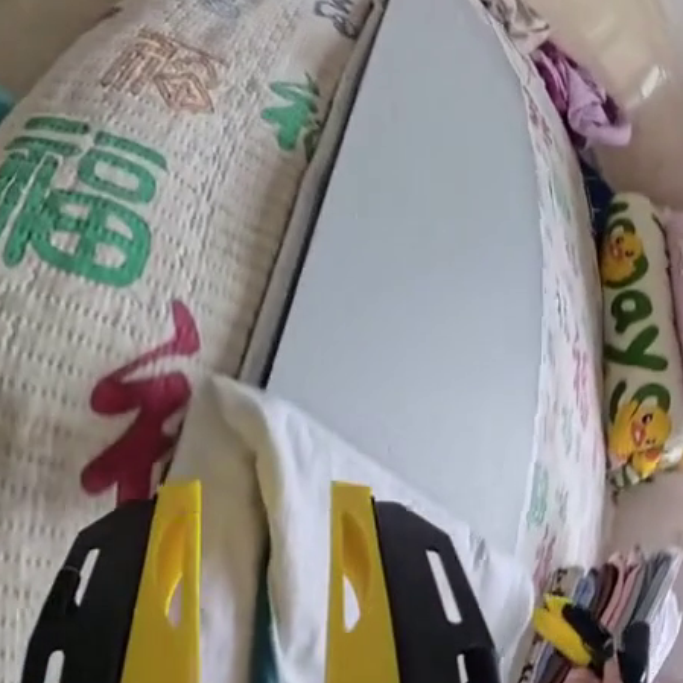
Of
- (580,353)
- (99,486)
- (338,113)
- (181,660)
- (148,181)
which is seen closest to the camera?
(181,660)

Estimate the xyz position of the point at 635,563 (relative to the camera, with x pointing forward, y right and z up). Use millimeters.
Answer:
(621, 564, -350)

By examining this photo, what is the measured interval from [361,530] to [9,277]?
0.158 metres

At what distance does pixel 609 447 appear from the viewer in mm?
1175

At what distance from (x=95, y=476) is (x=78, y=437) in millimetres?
17

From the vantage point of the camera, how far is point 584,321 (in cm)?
95.1

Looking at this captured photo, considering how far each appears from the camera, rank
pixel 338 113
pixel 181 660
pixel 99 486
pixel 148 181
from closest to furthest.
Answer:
pixel 181 660 < pixel 99 486 < pixel 148 181 < pixel 338 113

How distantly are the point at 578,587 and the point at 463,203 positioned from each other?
63.7 cm

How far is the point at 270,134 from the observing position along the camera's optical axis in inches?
10.29

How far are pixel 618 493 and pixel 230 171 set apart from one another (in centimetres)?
173.0

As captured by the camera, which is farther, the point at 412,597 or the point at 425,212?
the point at 425,212

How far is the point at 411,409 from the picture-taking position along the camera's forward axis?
289mm

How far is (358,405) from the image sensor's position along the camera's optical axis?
246mm

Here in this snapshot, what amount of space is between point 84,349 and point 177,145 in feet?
0.404

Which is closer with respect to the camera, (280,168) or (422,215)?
(280,168)

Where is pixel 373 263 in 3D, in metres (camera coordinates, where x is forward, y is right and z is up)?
(0.283, 0.021, 0.051)

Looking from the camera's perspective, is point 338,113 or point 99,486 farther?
point 338,113

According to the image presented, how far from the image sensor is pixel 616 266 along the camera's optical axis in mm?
1262

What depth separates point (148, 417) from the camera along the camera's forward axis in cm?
16.5

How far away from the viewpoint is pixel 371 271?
0.281 meters

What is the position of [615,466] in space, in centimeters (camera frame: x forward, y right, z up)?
(121.9, 90.8, -33.3)

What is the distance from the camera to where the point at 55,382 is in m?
0.138

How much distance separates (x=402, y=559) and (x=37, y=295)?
0.159 meters
